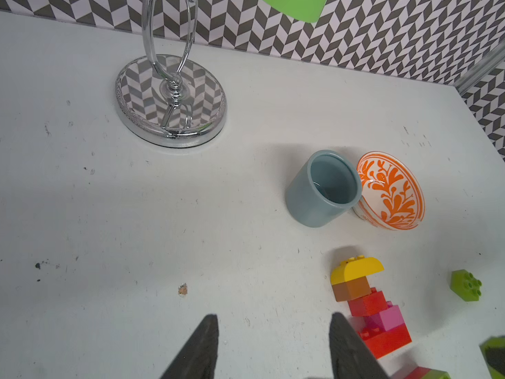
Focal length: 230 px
Input: How far should the end effector advance along its axis to be level with the blue-grey cup at (323, 202)? Round it. Tell me briefly.
Output: 7 inches forward.
Input: How far sideways must you move the gripper to be aligned with the blue-grey cup at (323, 202)? Round it. Tell me briefly.
Output: About 3 inches to the right.
Input: How far ahead along the tool axis is the orange-patterned bowl at (390, 206) from the TCP? Round it. Tell me briefly.
Output: Close to 10 inches.
Input: How much left-right adjustment before the fingers are lined up with the orange-patterned bowl at (390, 206)? Round it. Tell me briefly.
Output: 8 inches to the right.
